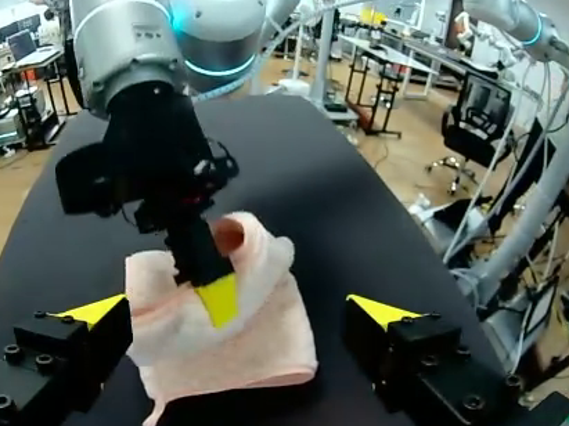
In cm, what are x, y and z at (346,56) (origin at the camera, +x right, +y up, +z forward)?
(99.7, 225.2, 380.6)

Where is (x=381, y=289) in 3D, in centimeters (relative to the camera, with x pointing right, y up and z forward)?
(13.1, -10.2, 36.8)

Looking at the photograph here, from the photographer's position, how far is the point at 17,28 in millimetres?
2068

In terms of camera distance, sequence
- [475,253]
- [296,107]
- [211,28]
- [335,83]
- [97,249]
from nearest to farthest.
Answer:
[211,28], [97,249], [296,107], [475,253], [335,83]

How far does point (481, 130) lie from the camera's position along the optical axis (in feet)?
5.746

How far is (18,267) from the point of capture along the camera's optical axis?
277 mm

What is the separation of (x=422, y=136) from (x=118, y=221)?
275.0 cm

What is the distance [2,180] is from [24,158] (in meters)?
0.286

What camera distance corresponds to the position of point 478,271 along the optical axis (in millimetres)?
1055

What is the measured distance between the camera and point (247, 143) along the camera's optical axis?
23.19 inches

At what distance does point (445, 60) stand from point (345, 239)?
326.5 cm

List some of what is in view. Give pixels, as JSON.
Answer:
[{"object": "towel", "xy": [242, 352]}]

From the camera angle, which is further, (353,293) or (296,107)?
(296,107)

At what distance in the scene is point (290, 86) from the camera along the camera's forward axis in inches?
104.84

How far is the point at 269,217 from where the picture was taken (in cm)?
43.7

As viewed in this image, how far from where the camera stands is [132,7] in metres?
0.158

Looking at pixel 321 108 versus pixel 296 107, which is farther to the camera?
pixel 321 108

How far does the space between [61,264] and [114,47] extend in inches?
11.81
